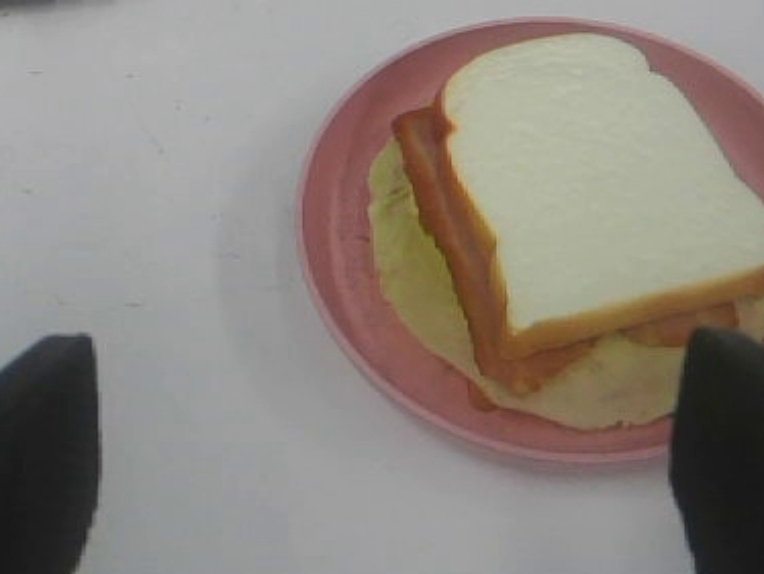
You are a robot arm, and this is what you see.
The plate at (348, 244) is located 29.8 cm from the end effector's fingertips.
